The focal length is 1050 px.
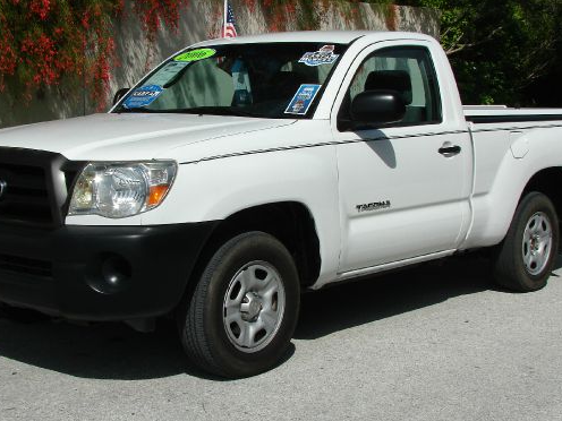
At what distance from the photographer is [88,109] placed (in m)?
12.1

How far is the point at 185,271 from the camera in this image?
17.3 feet

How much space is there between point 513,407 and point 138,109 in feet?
10.2

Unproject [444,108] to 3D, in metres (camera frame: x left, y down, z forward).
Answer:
(-1.10, -0.69, 7.10)

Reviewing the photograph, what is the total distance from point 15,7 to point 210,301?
5881mm

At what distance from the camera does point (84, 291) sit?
514cm

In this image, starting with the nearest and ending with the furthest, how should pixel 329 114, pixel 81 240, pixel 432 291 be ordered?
1. pixel 81 240
2. pixel 329 114
3. pixel 432 291

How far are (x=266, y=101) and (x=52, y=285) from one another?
190 cm

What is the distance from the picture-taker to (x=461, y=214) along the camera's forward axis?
7072 mm

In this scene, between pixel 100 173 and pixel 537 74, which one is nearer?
pixel 100 173

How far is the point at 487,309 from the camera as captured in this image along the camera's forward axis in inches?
296

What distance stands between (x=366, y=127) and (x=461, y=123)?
1014 mm

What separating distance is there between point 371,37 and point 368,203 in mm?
1185

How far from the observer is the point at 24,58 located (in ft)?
34.8

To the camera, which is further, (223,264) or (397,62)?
(397,62)

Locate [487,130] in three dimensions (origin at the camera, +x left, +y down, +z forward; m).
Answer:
(-1.44, -0.56, 7.35)

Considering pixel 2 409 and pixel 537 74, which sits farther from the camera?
pixel 537 74

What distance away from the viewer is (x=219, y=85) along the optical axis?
668 centimetres

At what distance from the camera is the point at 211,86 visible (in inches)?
267

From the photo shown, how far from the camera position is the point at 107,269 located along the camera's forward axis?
17.0 feet

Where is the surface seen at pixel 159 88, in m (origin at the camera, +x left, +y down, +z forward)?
(0.82, -0.82, 7.05)

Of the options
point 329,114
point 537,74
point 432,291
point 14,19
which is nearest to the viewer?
point 329,114

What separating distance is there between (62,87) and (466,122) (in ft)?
19.5
